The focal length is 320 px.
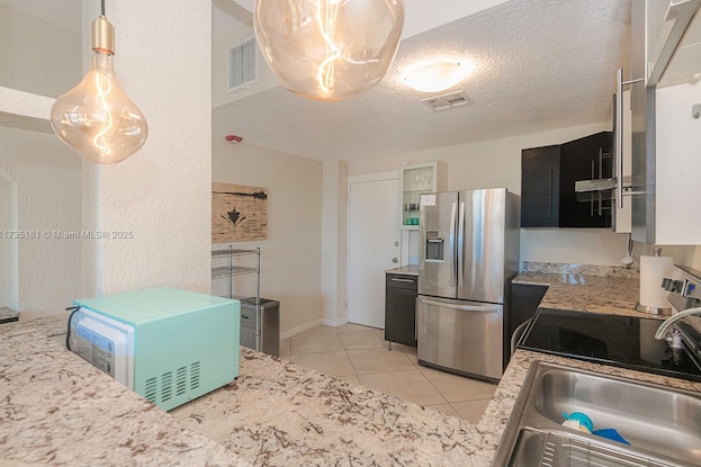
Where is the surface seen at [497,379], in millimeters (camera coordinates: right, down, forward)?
(1261, 1254, 2738)

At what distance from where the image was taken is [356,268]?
176 inches

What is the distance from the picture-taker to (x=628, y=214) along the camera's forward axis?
149 centimetres

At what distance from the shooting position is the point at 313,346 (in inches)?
144

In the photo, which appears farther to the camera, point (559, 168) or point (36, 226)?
point (559, 168)

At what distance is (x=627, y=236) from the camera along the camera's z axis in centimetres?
286

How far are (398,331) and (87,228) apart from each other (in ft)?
9.58

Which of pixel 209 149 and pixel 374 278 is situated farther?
pixel 374 278

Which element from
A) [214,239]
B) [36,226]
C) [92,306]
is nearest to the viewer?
[92,306]

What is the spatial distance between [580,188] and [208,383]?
1553 millimetres

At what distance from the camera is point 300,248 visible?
4.16 m

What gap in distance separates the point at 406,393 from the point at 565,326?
1558 mm

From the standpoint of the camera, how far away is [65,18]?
1.84m

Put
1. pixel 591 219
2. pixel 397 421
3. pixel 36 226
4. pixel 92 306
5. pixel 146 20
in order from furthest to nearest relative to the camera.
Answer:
pixel 591 219 > pixel 36 226 > pixel 146 20 > pixel 92 306 > pixel 397 421

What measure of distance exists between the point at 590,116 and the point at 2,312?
13.4ft

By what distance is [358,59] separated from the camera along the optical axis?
0.60 m

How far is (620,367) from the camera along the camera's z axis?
1070 mm

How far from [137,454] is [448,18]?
1.83m

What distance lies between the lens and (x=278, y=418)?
0.70 meters

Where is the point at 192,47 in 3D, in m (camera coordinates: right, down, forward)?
(-0.63, -0.74, 1.27)

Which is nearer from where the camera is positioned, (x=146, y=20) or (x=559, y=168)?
(x=146, y=20)

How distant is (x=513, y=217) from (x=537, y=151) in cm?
61

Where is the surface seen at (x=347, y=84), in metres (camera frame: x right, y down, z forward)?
(-0.01, -0.30, 0.64)
